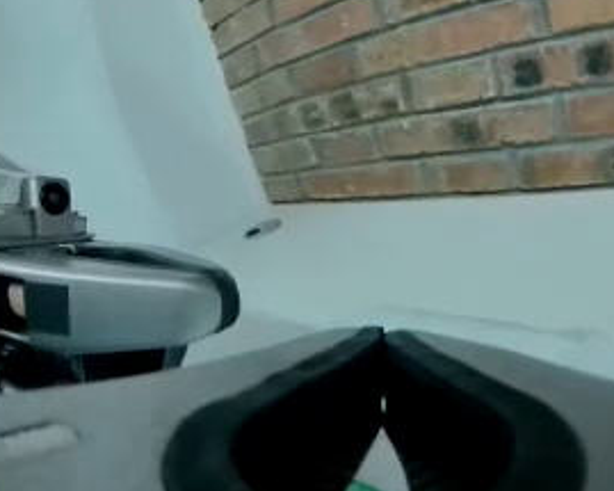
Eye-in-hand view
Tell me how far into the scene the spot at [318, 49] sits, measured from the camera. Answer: 0.450m
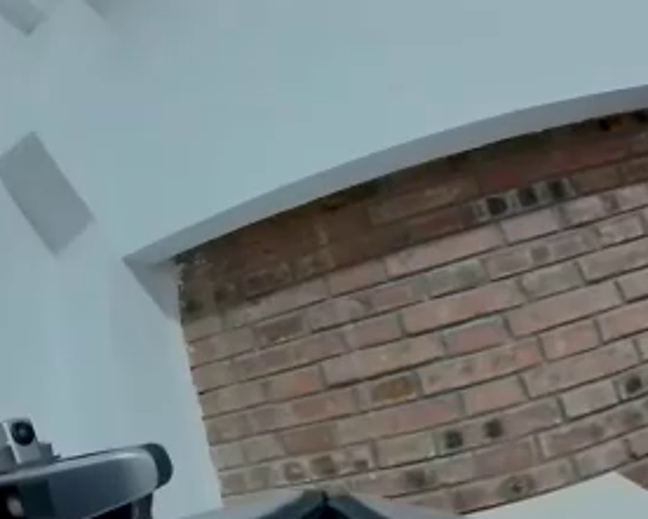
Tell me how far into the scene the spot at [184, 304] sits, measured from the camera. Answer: 0.817m
